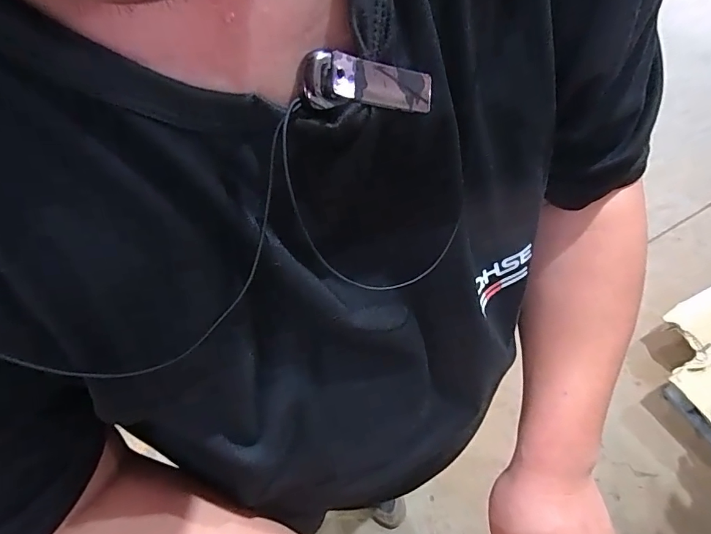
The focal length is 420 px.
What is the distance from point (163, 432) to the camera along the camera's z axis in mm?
251

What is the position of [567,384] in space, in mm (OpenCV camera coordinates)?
(166, 92, 327)

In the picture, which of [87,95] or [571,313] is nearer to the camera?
[87,95]

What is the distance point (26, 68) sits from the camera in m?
0.135

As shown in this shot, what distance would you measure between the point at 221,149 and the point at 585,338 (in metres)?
0.299

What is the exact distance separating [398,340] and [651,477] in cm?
142.2

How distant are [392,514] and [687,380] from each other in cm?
91.2

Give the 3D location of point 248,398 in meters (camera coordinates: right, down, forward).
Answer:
(-0.060, 0.074, 0.234)

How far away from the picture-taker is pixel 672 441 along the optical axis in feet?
4.102

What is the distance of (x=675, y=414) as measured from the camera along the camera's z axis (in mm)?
1285

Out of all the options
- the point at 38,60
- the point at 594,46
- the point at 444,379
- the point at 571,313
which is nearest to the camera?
the point at 38,60

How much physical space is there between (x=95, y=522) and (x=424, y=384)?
214 mm

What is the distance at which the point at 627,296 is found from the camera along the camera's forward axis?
0.333m

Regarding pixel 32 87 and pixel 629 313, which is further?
pixel 629 313

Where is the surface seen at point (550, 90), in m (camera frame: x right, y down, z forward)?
(0.102, -0.092, 0.219)

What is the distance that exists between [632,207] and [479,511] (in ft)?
3.559

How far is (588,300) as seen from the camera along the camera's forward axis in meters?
0.328

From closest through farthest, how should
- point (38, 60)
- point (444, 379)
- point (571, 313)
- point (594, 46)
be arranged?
point (38, 60)
point (594, 46)
point (444, 379)
point (571, 313)

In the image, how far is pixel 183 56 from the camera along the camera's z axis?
0.506ft

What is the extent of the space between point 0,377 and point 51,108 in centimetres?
11.4

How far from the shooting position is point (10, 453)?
0.191m

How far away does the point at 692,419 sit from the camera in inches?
50.19
